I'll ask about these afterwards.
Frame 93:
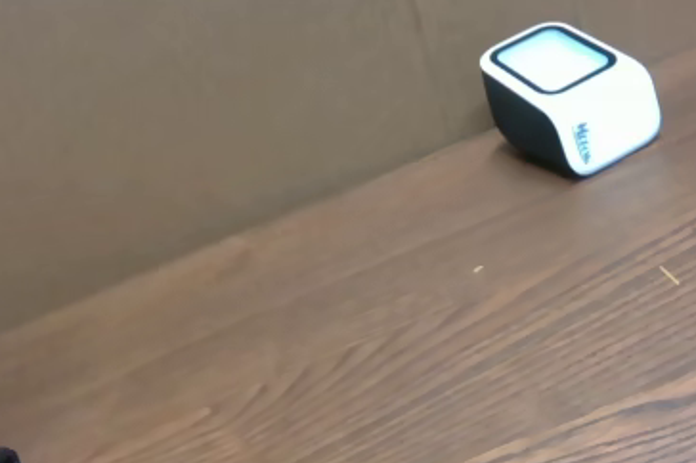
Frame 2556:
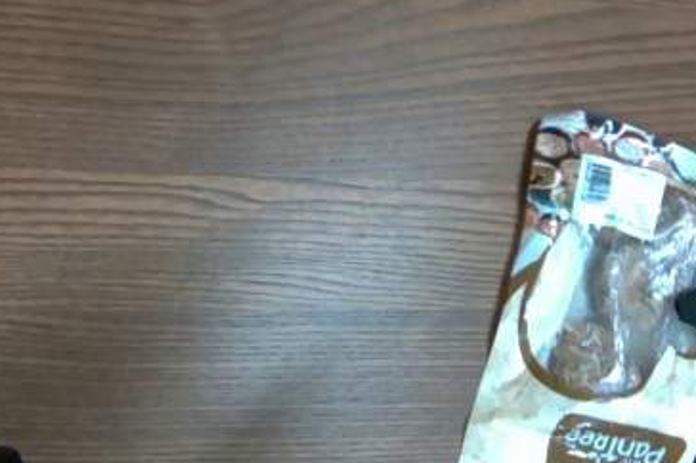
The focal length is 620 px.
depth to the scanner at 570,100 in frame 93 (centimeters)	46
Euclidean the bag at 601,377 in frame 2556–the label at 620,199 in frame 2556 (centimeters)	10
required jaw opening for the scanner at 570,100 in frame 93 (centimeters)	12
